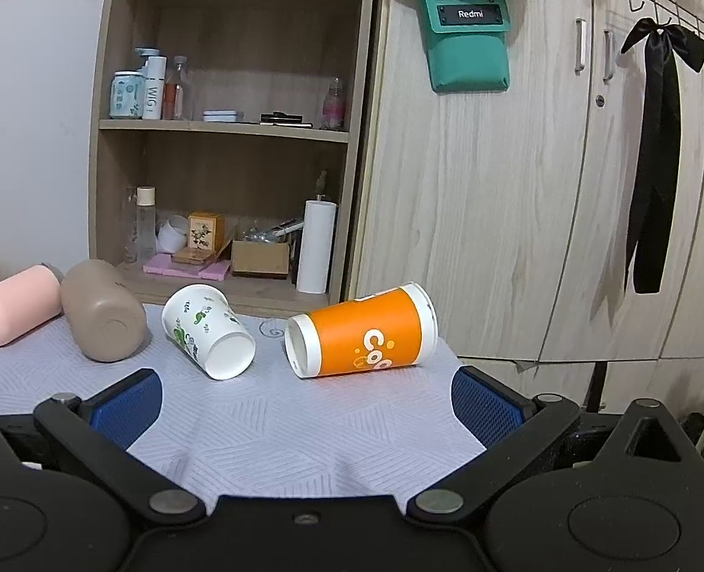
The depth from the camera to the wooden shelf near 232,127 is 71.6cm.
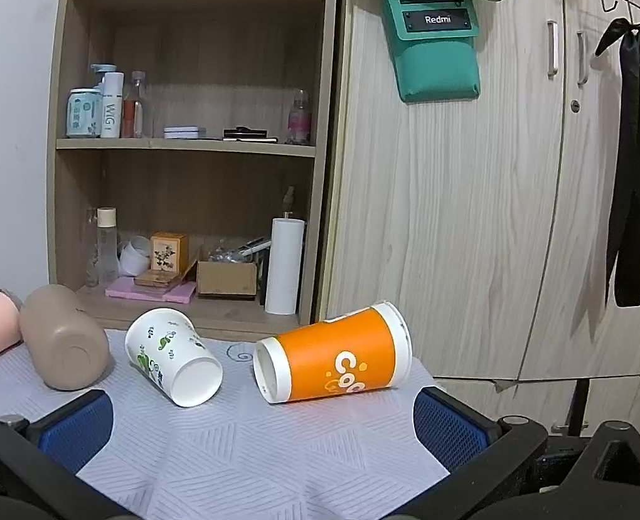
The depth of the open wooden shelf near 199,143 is 73.9cm.
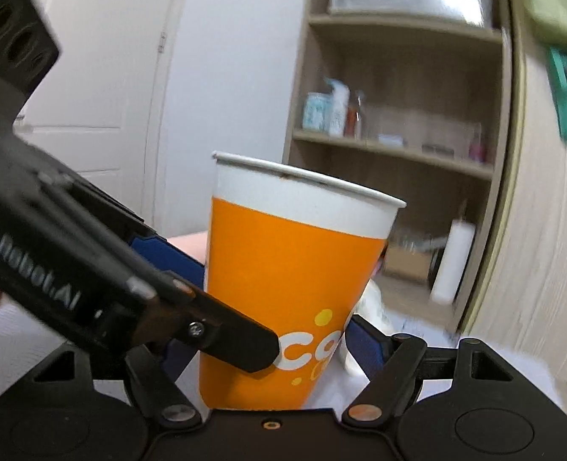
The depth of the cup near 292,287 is 11.0cm.
